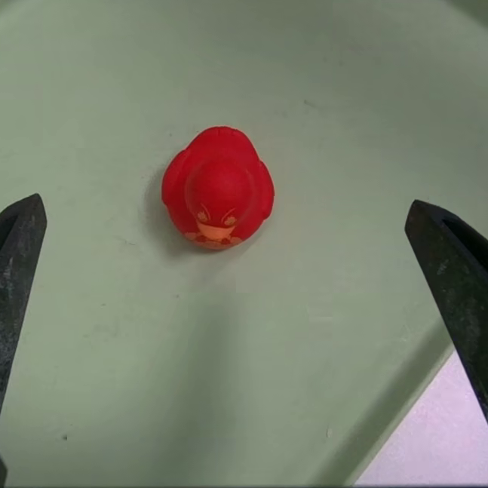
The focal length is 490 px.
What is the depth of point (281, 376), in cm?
19.4
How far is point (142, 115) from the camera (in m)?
0.232
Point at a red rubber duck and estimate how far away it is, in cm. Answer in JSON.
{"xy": [218, 187], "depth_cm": 17.4}
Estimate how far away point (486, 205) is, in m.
0.219
